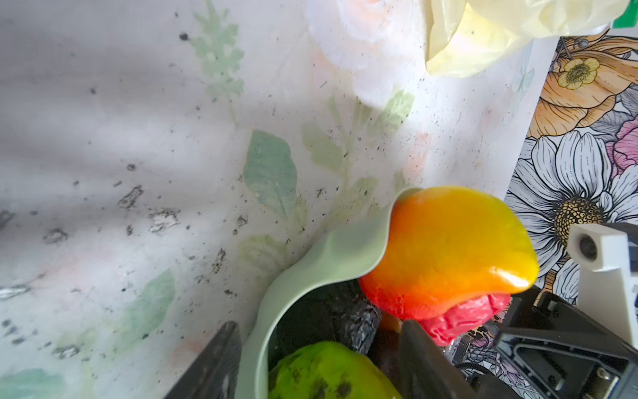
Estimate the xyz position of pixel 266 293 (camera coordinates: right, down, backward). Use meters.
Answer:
(-0.031, 0.051, -0.170)

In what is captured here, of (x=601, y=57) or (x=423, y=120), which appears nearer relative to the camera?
(x=423, y=120)

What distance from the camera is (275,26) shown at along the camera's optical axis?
0.407ft

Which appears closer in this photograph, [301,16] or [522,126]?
[301,16]

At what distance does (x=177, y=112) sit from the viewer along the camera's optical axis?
0.11m

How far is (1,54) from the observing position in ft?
0.24

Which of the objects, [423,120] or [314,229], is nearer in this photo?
[314,229]

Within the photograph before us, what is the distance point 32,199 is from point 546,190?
2.563 ft

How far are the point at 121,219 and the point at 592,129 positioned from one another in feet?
2.54

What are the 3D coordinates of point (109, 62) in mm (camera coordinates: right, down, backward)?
(-69, -42, -90)

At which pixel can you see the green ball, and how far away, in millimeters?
(331, 392), 112 millimeters

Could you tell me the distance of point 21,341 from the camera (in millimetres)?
102

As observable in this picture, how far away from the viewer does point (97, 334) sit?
0.387ft

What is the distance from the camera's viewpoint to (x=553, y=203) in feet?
1.97

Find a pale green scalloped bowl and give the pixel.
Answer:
(321, 257)

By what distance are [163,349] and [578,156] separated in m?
0.76

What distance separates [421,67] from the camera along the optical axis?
21.8 centimetres

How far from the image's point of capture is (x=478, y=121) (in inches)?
13.57
